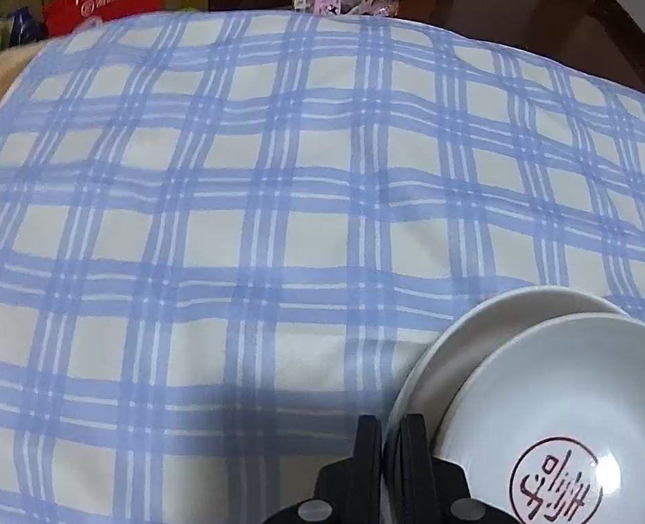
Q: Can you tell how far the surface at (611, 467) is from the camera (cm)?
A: 12.8 cm
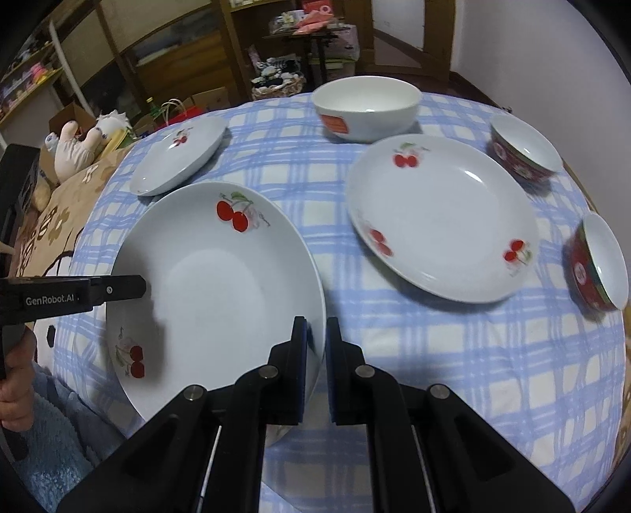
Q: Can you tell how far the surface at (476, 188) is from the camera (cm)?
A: 21.0 cm
